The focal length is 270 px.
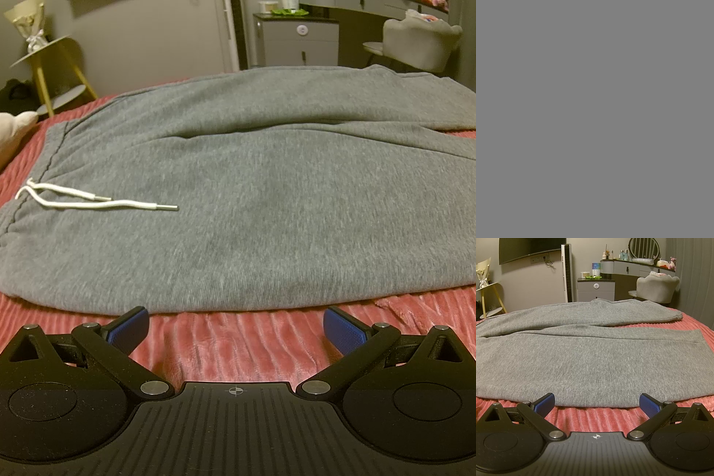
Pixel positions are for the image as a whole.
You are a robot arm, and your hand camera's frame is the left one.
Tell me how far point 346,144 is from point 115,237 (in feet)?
1.012

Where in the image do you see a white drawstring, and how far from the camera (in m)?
[87, 199], 0.309 m

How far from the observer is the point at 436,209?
0.257 metres

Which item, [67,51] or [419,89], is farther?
[67,51]

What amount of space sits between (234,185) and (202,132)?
115 mm

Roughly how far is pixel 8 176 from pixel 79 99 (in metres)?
1.600

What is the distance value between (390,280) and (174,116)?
37.2 cm

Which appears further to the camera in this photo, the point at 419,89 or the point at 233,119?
the point at 419,89

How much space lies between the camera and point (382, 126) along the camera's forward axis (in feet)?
1.118

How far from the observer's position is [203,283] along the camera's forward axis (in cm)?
22.9

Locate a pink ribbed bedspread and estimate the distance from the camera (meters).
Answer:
[219, 347], 0.200 meters

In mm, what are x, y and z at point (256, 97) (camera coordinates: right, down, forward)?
(31, -235, 415)

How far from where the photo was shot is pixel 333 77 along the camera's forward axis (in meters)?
0.475

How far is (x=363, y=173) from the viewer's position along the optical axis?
30.1 cm

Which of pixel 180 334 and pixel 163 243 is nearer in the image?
pixel 180 334

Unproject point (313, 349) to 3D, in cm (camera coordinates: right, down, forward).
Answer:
(5.8, 8.5, 19.2)

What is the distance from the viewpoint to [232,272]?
234 mm

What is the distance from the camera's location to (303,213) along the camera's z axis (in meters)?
0.274

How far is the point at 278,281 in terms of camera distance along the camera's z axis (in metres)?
0.226
